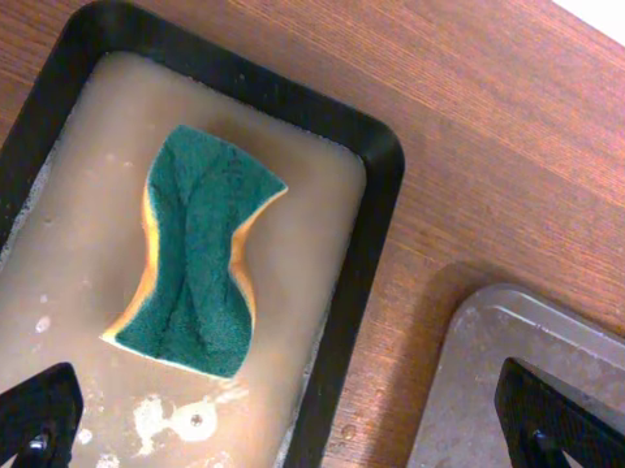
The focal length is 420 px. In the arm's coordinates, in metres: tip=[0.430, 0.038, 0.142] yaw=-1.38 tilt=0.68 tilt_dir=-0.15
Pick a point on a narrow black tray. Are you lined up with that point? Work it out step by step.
Narrow black tray: pixel (110, 26)
Going straight down, the gripper lands at: (224, 343)
Error right in the picture ≈ -0.066 m
Error up in the picture ≈ 0.161 m
Picture right, in the arm's axes = (cos(yaw), sin(yaw)) = (cos(-1.38), sin(-1.38)) = (0.190, -0.982)
Picture up, in the arm's axes = (-sin(yaw), cos(yaw)) = (0.982, 0.190)
Move = error right × picture right + error up × picture up = -0.066 × (0.190, -0.982) + 0.161 × (0.982, 0.190) = (0.146, 0.095) m
New position = tip + move = (0.430, 0.038) + (0.146, 0.095) = (0.576, 0.133) m
Length of the move = √(0.146² + 0.095²) = 0.174 m
Lined up (within 0.02 m)? 0.174 ≥ 0.02, so no
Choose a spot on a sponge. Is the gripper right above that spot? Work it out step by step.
Sponge: pixel (184, 324)
Going straight down, the gripper lands at: (224, 343)
Error right in the picture ≈ -0.020 m
Error up in the picture ≈ 0.009 m
Picture right, in the arm's axes = (cos(yaw), sin(yaw)) = (cos(-1.38), sin(-1.38)) = (0.190, -0.982)
Picture up, in the arm's axes = (-sin(yaw), cos(yaw)) = (0.982, 0.190)
Move = error right × picture right + error up × picture up = -0.020 × (0.190, -0.982) + 0.009 × (0.982, 0.190) = (0.005, 0.021) m
New position = tip + move = (0.430, 0.038) + (0.005, 0.021) = (0.435, 0.059) m
Length of the move = √(0.005² + 0.021²) = 0.022 m
Lined up (within 0.02 m)? 0.022 ≥ 0.02, so no
